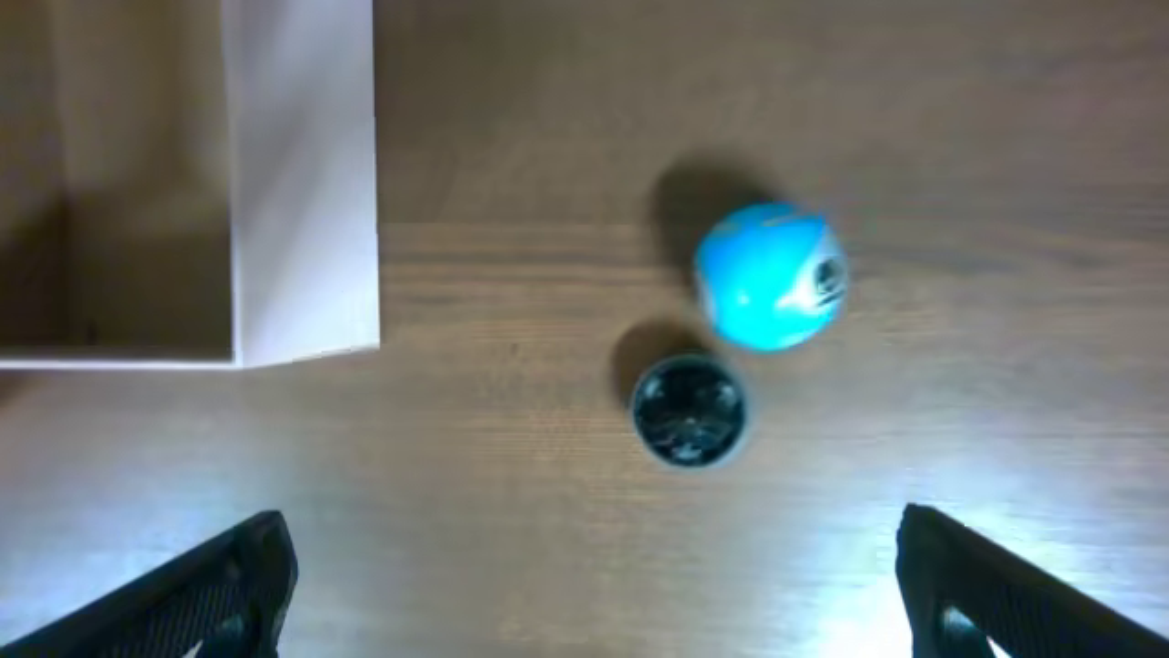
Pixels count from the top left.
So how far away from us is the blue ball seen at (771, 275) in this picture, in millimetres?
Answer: I'd estimate 223 millimetres.
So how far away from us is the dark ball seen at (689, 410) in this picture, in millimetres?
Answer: I'd estimate 259 millimetres.
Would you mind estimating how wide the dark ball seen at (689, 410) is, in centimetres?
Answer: Probably around 5.0 centimetres.
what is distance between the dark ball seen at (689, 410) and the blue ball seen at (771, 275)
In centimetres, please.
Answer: Looks like 7.1 centimetres.
